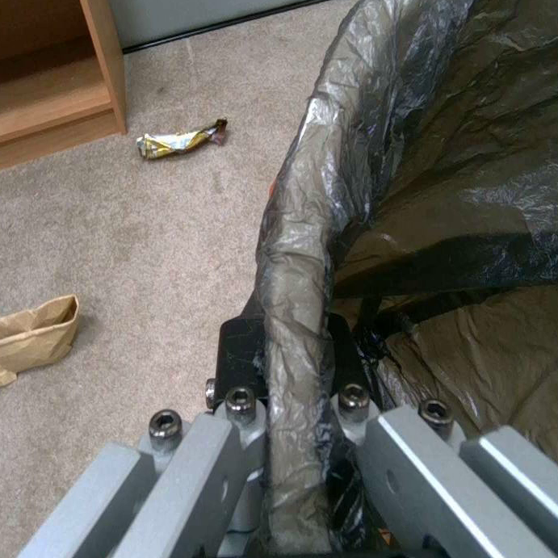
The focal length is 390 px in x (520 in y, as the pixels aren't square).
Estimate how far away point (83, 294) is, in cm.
74.9
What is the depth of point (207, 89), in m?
1.038
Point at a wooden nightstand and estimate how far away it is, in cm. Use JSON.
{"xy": [13, 81], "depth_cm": 104.7}
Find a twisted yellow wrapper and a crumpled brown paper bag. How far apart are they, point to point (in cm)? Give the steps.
Twisted yellow wrapper: pixel (178, 139), depth ≈ 91.6 cm
Crumpled brown paper bag: pixel (18, 339), depth ≈ 63.6 cm
Gap in the image plane ≈ 38.2 cm
Depth gap = 91.6 - 63.6 = 28.0 cm
Distance = √(gap in the image plane² + depth gap²) = √(38.2² + 28.0²) = 47.4 cm
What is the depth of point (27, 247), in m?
0.830
